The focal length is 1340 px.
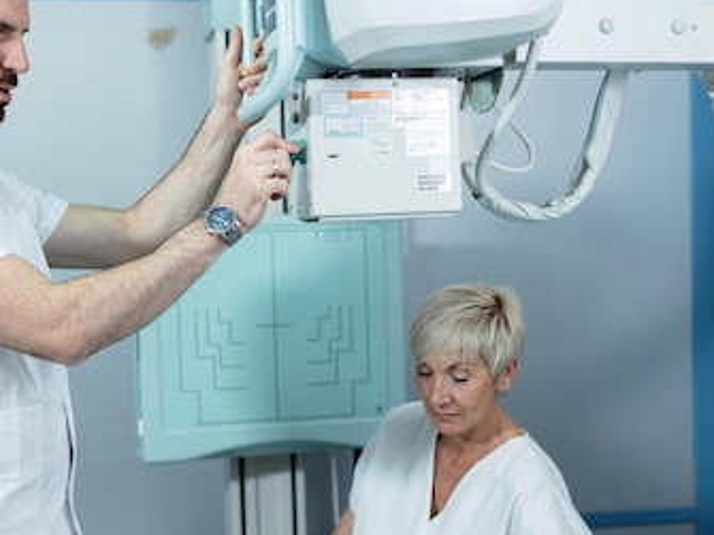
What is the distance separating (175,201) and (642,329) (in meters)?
1.51

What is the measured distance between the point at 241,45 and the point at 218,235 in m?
0.31

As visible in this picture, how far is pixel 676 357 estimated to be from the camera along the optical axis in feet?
10.4

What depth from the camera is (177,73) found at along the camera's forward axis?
9.71 feet

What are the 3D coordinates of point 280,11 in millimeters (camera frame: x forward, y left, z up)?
(1373, 77, 259)

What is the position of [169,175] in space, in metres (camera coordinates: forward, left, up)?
(2.00, 0.28, 0.13)

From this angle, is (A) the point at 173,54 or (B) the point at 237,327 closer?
(B) the point at 237,327

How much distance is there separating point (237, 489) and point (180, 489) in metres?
0.58

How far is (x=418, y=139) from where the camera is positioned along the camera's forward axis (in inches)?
57.9

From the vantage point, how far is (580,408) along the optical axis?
10.3 ft

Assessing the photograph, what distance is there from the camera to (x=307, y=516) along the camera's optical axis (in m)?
2.98

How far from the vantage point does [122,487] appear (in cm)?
299

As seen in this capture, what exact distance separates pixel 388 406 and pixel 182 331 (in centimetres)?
39

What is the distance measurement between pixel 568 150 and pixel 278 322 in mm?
1035

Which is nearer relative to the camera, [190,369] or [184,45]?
[190,369]

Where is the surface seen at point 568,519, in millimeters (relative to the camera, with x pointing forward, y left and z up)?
(1964, -311, -371)

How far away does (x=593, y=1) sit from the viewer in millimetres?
1625

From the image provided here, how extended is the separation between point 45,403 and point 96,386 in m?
1.27

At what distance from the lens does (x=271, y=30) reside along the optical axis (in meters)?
1.47

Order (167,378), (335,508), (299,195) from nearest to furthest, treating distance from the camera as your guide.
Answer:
(299,195), (167,378), (335,508)

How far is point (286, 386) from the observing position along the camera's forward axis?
237cm

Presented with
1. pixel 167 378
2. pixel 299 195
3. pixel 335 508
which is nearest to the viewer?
pixel 299 195

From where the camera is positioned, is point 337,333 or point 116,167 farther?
point 116,167
